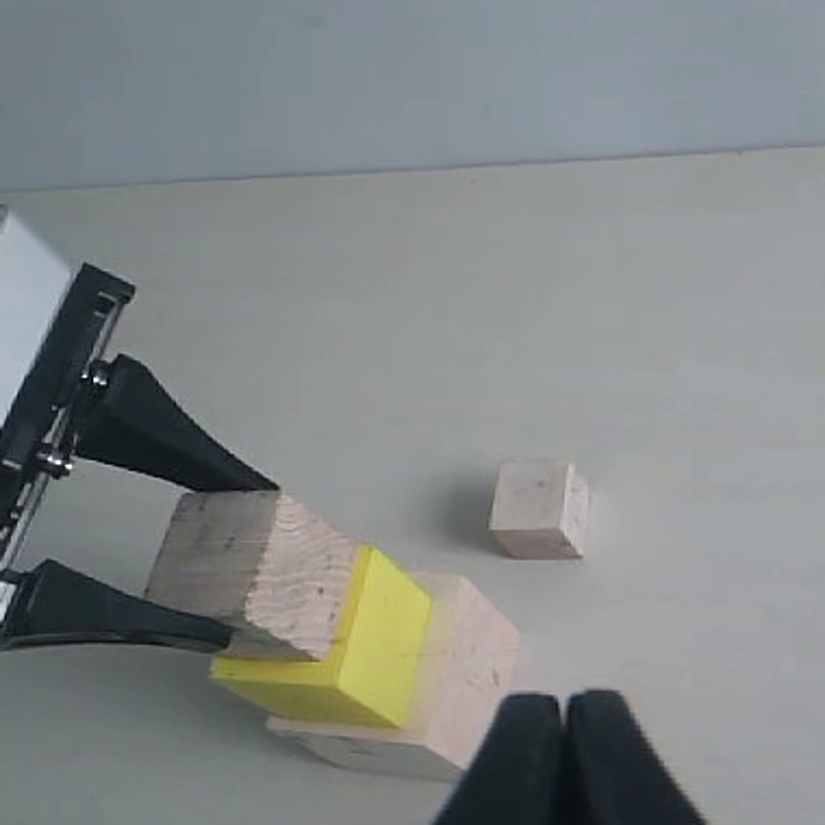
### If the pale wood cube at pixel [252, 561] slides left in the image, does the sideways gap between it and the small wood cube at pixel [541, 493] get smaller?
No

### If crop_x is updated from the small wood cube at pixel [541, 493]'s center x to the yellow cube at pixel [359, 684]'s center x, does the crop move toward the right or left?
Left

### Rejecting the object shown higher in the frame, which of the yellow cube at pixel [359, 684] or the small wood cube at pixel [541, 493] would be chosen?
The yellow cube

